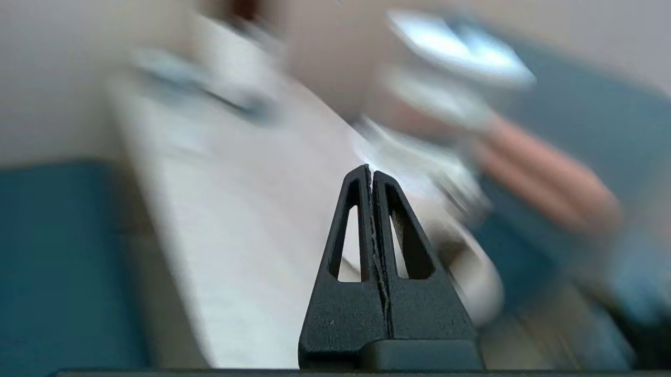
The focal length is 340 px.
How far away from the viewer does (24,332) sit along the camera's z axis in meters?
0.77

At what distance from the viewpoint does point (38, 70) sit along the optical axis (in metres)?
1.01

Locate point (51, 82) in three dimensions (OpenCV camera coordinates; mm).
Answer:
(-876, -330, 1044)

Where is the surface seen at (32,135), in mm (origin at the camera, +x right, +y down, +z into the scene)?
(-991, -177, 1105)

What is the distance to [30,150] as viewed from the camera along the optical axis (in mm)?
1128

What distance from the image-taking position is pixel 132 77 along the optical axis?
114.6 centimetres

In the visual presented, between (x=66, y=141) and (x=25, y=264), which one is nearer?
(x=25, y=264)

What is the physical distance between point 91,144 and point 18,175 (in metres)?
0.25

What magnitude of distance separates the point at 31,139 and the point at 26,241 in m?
0.36

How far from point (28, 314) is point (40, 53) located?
2.392ft

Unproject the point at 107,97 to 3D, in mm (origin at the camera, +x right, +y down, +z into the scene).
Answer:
(-773, -313, 1148)

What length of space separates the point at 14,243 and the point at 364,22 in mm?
1366

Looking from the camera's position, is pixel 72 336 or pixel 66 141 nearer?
pixel 72 336

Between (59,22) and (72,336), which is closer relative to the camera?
(72,336)

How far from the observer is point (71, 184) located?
3.909 ft

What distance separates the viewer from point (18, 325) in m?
0.78

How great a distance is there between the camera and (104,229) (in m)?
1.06

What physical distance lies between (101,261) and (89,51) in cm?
64.0

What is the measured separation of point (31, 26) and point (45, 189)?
1.678 feet

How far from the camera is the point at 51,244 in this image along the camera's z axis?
38.46 inches

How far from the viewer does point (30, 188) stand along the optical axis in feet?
3.74
